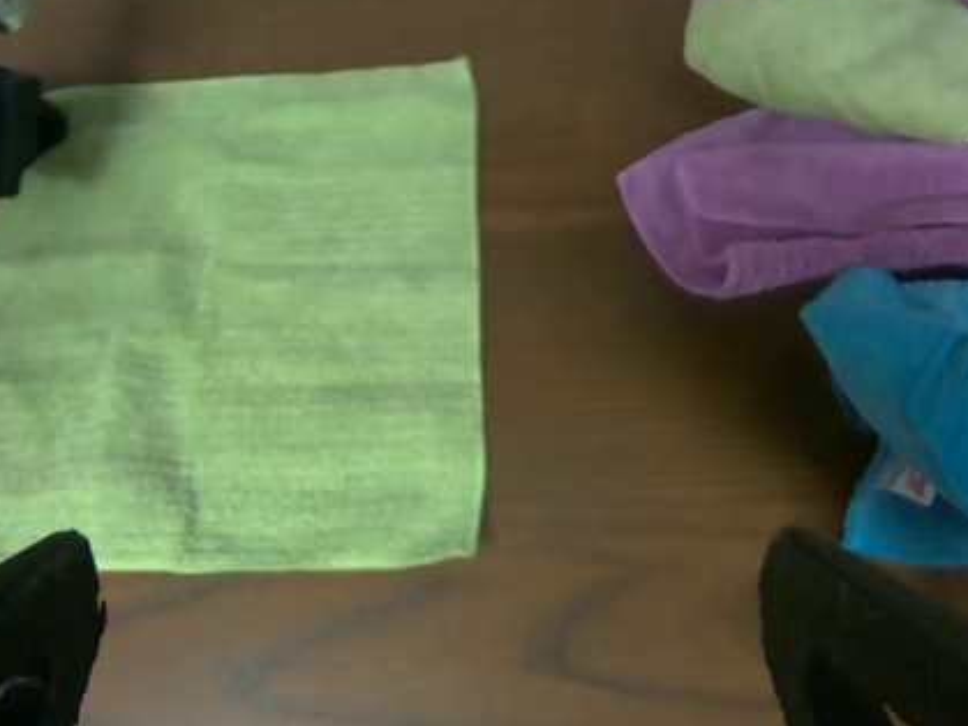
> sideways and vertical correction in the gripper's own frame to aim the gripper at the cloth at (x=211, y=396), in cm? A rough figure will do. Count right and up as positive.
[-11, -14]
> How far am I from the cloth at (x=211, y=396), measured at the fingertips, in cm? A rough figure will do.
32
